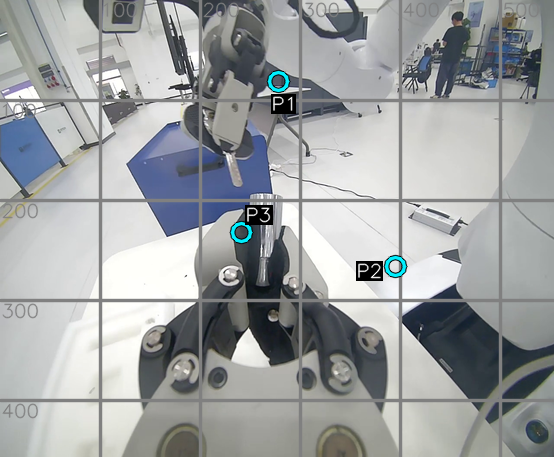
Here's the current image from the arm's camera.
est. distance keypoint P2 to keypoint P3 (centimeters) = 130.7
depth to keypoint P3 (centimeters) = 10.9
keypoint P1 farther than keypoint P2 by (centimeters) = 225.7
